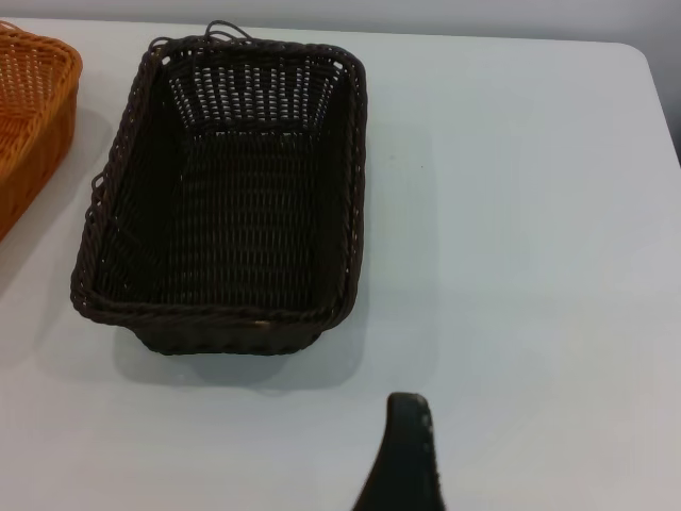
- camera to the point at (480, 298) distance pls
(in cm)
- The estimated depth of the point at (480, 298) from the camera is 54.2 centimeters.
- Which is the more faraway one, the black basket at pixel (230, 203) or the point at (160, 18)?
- Comparing how far the black basket at pixel (230, 203) and the point at (160, 18) are from the camera, the farther is the point at (160, 18).
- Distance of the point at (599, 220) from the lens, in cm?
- The distance from the camera to the point at (599, 220) is 58.7 centimeters.
